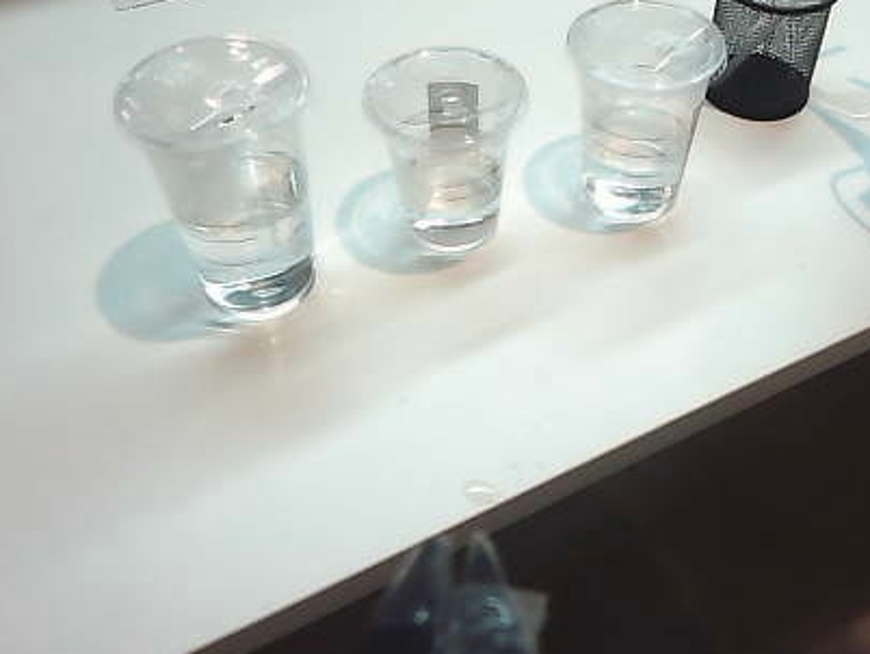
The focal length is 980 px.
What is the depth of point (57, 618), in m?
0.451
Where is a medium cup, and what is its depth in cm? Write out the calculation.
Pixel: (648, 55)
Endpoints: (641, 2), (664, 213)
Span in pixels = sqrt((664 - 641)^2 + (213 - 2)^2) = 212 px
True span ≈ 13.9 cm
Distance = focal length * true span / span in pixels = 980 * 13.9 / 212 = 64.3 cm
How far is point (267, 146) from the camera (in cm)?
50.2
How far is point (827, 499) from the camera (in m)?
1.241
